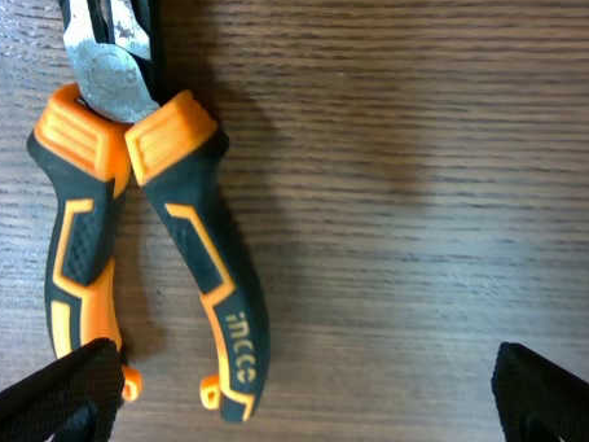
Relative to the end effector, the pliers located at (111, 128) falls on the left.
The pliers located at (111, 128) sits 4 in from the camera.
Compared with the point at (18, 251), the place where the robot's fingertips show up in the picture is lower.
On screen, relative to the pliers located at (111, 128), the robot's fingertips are lower.
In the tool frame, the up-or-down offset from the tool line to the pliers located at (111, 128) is 2 in up.
